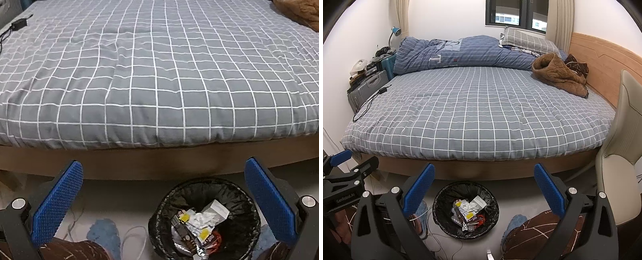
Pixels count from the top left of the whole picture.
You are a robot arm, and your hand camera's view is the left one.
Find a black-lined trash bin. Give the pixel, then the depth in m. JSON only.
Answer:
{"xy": [243, 206], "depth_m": 0.525}

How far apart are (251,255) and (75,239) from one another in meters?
0.67

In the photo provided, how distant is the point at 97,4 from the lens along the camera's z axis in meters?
0.73

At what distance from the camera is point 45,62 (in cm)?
42.8

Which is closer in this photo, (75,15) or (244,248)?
(244,248)

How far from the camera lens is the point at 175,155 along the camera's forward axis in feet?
1.47

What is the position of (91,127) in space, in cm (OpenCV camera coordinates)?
(-12.7, -0.2, 36.6)

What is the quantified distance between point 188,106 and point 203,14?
48.9cm

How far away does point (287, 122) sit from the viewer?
14.73 inches

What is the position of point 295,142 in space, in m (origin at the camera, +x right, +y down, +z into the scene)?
(0.362, 0.043, 0.455)

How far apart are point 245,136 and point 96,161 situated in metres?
0.34

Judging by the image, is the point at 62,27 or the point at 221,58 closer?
the point at 221,58

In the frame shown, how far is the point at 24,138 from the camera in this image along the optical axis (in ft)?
1.18

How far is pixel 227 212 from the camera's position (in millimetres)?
595

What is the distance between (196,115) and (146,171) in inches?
8.74

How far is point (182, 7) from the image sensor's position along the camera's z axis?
27.78 inches

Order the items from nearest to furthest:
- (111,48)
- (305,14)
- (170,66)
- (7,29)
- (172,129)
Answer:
1. (172,129)
2. (170,66)
3. (111,48)
4. (7,29)
5. (305,14)

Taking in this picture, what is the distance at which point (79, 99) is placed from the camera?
372 mm
